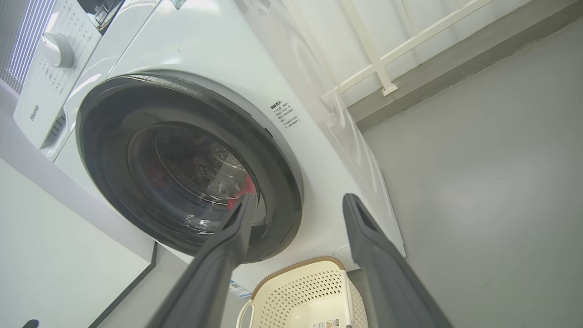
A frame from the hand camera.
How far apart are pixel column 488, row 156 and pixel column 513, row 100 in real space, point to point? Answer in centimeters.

28.2

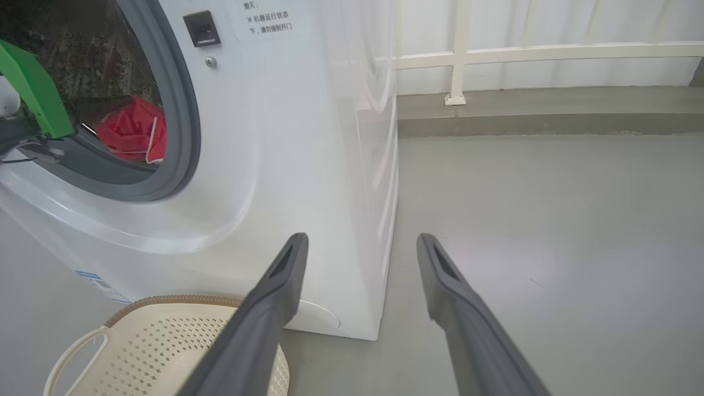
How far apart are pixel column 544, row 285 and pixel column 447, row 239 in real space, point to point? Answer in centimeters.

20.8

